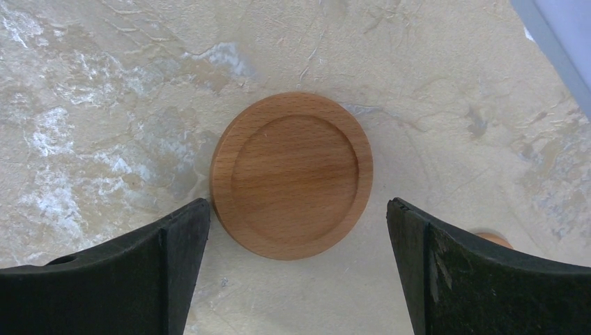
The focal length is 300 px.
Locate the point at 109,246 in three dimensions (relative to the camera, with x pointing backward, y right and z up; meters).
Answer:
(-0.087, -0.056, -0.022)

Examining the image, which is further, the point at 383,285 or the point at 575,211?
the point at 575,211

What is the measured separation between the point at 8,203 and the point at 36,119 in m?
0.038

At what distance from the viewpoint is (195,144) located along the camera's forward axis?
5.77 inches

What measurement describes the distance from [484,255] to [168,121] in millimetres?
134

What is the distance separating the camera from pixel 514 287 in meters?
0.061

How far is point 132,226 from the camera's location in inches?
5.71

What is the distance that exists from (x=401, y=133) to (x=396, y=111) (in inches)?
0.54

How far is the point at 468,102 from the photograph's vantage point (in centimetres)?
19.3

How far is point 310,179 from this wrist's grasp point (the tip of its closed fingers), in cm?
1.9

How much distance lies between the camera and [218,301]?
167mm

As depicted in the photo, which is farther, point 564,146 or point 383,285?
point 564,146

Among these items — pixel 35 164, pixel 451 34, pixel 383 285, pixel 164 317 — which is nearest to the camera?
pixel 164 317

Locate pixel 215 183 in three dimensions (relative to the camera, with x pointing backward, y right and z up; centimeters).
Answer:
(-14.8, -4.2, -0.5)

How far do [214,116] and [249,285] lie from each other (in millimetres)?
94

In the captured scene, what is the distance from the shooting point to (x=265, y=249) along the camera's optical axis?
0.164m

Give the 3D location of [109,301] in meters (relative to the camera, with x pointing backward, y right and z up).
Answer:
(-0.072, -0.046, -0.031)

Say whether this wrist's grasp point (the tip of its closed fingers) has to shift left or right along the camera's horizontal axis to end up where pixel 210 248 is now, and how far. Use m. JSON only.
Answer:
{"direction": "left", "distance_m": 0.046}

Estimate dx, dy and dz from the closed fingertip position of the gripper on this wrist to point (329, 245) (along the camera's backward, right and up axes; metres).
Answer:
(-0.025, 0.018, -0.027)

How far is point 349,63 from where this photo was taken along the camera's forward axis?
163mm

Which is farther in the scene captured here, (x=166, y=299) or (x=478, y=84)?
(x=478, y=84)

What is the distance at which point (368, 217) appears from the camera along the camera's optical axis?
186 mm

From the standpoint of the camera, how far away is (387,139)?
17.9 centimetres

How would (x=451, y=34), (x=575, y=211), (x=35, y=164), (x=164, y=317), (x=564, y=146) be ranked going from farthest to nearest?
1. (x=575, y=211)
2. (x=564, y=146)
3. (x=451, y=34)
4. (x=35, y=164)
5. (x=164, y=317)

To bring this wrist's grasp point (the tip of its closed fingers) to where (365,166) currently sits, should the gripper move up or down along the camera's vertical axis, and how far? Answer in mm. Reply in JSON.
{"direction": "up", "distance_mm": 19}

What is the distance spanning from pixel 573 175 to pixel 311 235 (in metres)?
0.226

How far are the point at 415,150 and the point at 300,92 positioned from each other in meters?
0.083
